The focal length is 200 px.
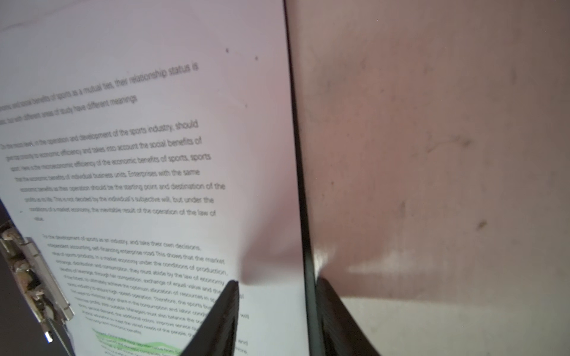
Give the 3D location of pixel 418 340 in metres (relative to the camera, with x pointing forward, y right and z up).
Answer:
(0.090, 0.065, -0.069)

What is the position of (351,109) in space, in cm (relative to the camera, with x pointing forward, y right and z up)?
(6.9, 2.7, 2.2)

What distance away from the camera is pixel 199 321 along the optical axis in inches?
4.98

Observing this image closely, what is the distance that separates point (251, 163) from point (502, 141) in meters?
0.082

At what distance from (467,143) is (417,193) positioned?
20 mm

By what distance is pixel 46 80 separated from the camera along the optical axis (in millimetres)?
95

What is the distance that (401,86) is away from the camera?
6.3cm

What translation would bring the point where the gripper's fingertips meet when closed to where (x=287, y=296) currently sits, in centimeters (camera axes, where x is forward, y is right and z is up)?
(0.7, 0.8, -0.6)

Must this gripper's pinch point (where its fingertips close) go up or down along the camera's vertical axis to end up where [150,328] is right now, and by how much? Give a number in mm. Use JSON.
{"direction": "down", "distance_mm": 51}

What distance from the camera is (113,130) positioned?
0.094 metres

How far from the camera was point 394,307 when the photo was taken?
0.088 meters

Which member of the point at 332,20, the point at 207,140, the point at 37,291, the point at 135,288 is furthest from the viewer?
the point at 37,291

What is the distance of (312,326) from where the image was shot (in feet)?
0.341

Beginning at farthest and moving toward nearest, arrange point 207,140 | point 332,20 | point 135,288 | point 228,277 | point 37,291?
1. point 37,291
2. point 135,288
3. point 228,277
4. point 207,140
5. point 332,20

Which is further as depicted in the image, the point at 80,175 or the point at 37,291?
the point at 37,291

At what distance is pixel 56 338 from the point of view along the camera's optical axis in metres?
0.194

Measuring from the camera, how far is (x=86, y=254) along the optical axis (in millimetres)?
134

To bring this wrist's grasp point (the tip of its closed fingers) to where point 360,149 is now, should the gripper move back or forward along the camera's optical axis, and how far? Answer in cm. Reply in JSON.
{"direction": "back", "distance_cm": 2.2}

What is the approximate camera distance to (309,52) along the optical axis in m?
0.067

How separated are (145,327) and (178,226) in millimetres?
98

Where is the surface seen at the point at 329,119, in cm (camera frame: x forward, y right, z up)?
(7.2, 2.0, 1.9)

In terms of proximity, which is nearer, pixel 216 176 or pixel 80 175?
pixel 216 176

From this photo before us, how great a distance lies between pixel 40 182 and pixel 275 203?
14.8 cm

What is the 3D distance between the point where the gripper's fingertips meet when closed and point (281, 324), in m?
0.030

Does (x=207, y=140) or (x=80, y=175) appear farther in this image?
(x=80, y=175)

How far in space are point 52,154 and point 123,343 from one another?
14.9 cm

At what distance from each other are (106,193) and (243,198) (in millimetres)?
81
